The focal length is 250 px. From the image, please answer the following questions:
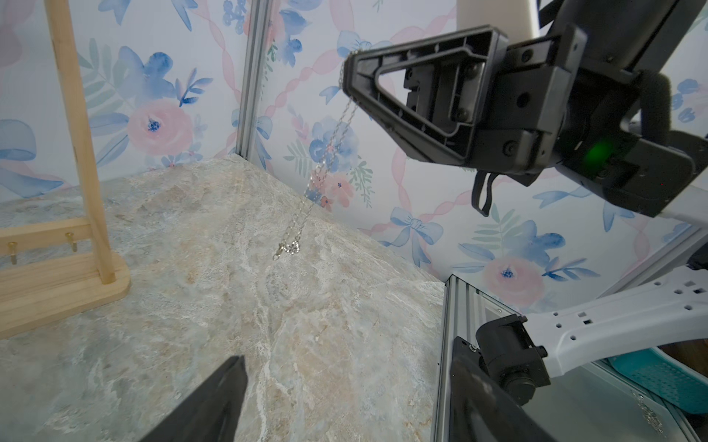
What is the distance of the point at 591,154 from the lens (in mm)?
196

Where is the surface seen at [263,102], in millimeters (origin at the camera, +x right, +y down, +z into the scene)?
(-243, -328, 707)

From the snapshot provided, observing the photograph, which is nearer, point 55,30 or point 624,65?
point 624,65

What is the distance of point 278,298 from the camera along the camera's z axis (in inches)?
16.40

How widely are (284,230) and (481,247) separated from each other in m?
0.477

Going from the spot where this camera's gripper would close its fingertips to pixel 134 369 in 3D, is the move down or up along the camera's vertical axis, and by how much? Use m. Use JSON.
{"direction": "down", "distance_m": 0.103}

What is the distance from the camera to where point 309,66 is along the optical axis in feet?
2.035

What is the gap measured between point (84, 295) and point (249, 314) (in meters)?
0.196

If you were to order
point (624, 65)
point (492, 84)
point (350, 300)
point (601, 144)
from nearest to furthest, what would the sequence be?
point (492, 84)
point (624, 65)
point (601, 144)
point (350, 300)

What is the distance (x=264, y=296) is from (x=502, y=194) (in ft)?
1.746

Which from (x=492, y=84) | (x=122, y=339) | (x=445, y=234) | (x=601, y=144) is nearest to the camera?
(x=492, y=84)

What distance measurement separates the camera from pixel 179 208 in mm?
491

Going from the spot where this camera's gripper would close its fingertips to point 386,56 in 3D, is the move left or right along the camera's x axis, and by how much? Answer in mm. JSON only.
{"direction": "right", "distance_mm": 18}

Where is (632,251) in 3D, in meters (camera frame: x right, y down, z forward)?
(0.575, 0.050, 0.499)

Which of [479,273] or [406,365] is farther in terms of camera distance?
[479,273]

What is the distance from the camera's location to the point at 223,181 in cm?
61.4

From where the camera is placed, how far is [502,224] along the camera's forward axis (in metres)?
0.574

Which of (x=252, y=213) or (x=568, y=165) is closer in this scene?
(x=568, y=165)

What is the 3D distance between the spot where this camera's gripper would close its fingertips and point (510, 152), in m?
0.128

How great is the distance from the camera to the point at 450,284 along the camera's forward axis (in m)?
0.634

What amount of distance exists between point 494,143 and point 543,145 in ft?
0.077

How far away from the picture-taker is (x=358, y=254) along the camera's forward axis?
586 millimetres

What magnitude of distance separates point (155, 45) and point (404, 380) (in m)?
0.718

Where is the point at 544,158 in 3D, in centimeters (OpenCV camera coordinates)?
(10.6, -3.4, 13.4)

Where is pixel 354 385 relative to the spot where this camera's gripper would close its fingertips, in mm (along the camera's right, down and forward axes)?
(7, 164, 259)

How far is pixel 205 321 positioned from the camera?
346 millimetres

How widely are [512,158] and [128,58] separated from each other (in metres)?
0.627
